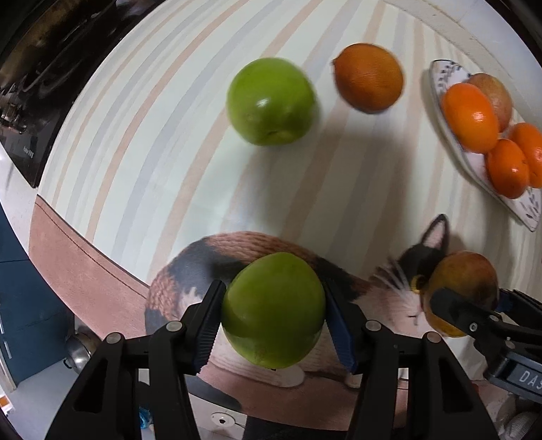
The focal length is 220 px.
Based on this photo, what's the distance between the loose orange located at x=369, y=77 and the cat-print mat located at x=186, y=158, in inches? No need to be exact. Return JSON.
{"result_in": 6}

Based on this photo, what's the distance between the spot at x=413, y=112 and the green apple located at x=273, y=311, in inches? No need to be exact. Return JSON.
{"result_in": 8}

Based on this photo, what's the distance between the spot at x=251, y=328 and the spot at x=444, y=130, in inches? No need to be exact. Return JSON.
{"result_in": 8}

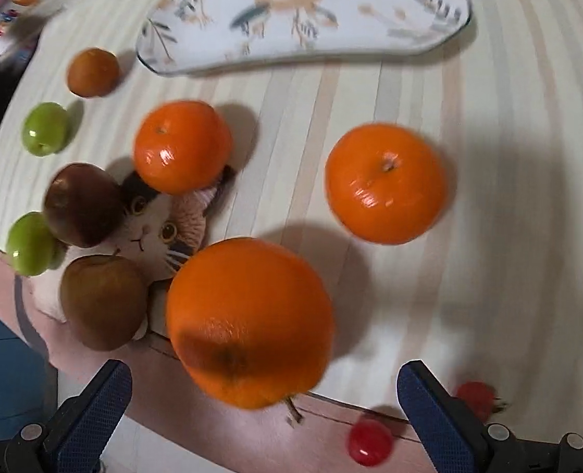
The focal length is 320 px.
Based on this photo, what's the distance between the spot at x=455, y=244 and the cat-shaped ceramic plate located at x=154, y=235, in inches? No need to be exact. Return JSON.
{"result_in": 8}

Based on this photo, what's the distance between the spot at x=36, y=175 and the spot at x=338, y=257, in inches? No need to be exact. Return JSON.
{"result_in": 14}

Based on this photo, what's the distance between the spot at x=210, y=353 and the spot at x=241, y=463, in inches? No need to be exact. Return JSON.
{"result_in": 5}

